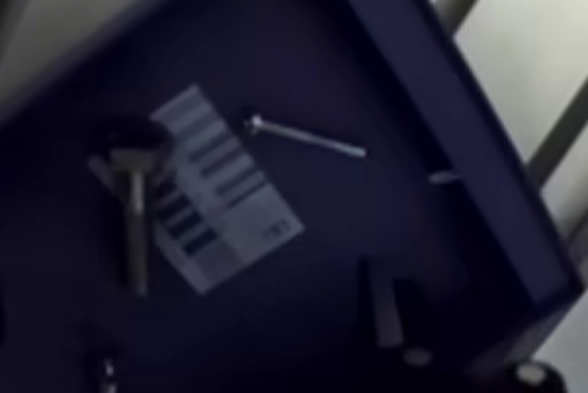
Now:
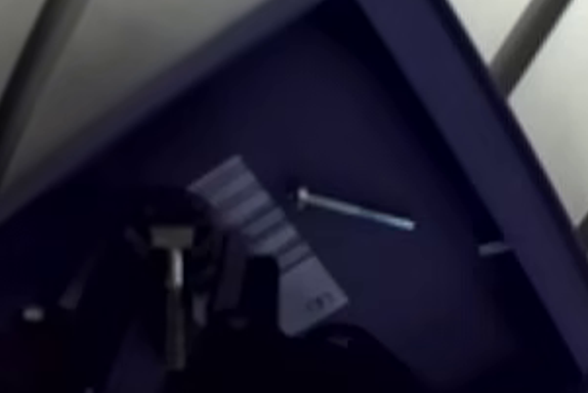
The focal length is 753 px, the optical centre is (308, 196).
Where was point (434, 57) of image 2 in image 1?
out of view
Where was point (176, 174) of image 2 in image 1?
[137, 104]
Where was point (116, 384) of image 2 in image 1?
[83, 313]
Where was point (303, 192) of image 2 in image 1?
[257, 119]
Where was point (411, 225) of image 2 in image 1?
[362, 153]
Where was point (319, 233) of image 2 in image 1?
[274, 161]
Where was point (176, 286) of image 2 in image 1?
[137, 210]
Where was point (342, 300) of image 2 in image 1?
[298, 227]
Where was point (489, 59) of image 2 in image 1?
out of view
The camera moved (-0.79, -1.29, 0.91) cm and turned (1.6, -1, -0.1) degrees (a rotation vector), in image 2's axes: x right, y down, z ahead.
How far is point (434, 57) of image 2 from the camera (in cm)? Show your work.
Match in image 1: out of view, so can't triangulate
Estimated depth ≈ 14.7 cm
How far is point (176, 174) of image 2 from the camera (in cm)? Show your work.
Match in image 1: (137, 104)
Lens distortion: small
Corrected for the turn = (137, 104) rotated by (-1.6, 1, 0.1) degrees = (151, 125)
Shift in y = 125 - 174 = -49 px
Pixels from centre = 125 - 196 = -71 px
Depth = (focal length × move down - pixels from centre × move ahead) / shift = (753 × (-1.29) - (-71) × 0.91) / (-49) = (-971.37 - (-64.61)) / (-49) = -906.76 / (-49) = 18.5 cm
